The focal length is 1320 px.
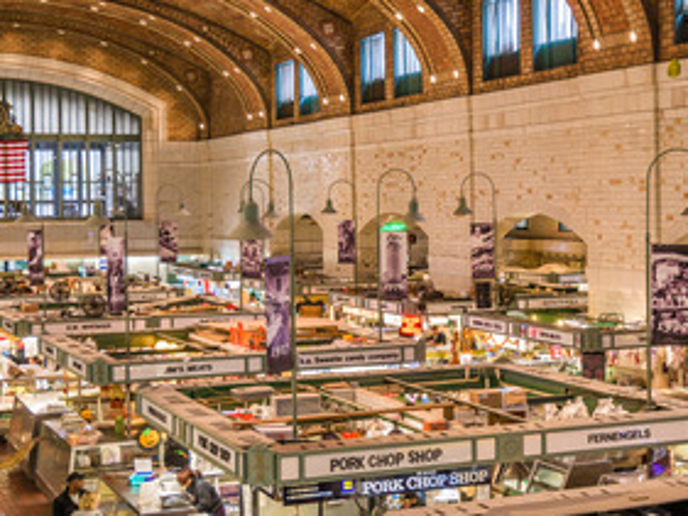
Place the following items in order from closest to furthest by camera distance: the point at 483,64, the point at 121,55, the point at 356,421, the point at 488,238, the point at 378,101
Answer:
1. the point at 356,421
2. the point at 488,238
3. the point at 483,64
4. the point at 378,101
5. the point at 121,55

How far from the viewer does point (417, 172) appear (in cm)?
2911

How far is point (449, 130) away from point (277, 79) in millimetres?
12717

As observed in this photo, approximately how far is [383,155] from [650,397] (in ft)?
68.2

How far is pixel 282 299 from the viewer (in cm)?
1093

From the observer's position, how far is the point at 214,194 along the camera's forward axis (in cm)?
4570

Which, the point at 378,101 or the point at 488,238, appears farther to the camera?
the point at 378,101

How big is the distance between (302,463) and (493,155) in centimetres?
1780

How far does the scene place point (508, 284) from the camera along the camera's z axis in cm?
2476

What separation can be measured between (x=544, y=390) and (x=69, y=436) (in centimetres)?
793

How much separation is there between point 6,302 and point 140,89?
2338 cm

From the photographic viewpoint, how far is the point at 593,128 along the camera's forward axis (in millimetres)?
22352

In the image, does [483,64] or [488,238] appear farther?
[483,64]

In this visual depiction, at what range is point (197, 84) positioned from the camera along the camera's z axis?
152 feet

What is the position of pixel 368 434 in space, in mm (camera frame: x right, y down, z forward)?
(202, 1417, 10537)

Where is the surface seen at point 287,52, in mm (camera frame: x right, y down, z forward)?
(-1550, -5830, 38028)

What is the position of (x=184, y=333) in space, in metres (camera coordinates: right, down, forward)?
(-2.19, 1.06, 18.56)

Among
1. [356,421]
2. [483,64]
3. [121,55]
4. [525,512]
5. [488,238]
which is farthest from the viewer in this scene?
[121,55]

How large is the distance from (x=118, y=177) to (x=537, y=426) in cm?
3882

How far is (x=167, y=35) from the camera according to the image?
41001 millimetres

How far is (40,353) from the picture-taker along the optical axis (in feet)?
69.6

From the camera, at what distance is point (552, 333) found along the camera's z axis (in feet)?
52.3
